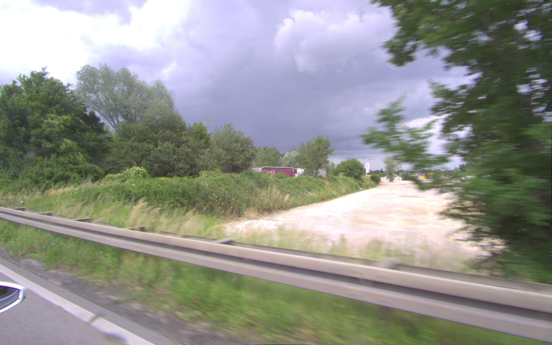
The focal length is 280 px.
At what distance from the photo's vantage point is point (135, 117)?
33897 mm

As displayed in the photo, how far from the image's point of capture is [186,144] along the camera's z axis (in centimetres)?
3212

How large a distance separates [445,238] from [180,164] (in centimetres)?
2399

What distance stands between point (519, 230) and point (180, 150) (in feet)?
100

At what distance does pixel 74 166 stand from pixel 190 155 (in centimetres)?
1071

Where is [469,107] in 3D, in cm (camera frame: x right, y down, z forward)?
(376, -132, 550)

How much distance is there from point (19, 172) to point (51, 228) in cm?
2229

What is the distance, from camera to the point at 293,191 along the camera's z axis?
34.6 metres

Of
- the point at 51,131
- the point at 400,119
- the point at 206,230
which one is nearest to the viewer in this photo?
the point at 400,119

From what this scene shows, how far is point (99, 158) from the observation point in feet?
98.2

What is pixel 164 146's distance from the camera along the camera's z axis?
28.7m

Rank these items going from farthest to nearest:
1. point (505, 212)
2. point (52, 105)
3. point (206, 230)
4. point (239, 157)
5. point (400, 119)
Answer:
1. point (239, 157)
2. point (52, 105)
3. point (206, 230)
4. point (400, 119)
5. point (505, 212)

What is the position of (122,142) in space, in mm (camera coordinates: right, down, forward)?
(-15207, -3328, 27936)

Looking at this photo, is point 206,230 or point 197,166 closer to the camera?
point 206,230

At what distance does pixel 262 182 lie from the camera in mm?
31252

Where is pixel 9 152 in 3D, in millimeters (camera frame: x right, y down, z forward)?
(-21166, -1910, 22419)

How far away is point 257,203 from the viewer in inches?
1003

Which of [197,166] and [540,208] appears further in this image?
[197,166]

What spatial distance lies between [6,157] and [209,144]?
25812mm

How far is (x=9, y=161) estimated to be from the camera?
22152mm

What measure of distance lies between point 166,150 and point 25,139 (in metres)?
10.9

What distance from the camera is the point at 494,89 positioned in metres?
4.11

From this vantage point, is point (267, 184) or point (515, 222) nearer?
point (515, 222)
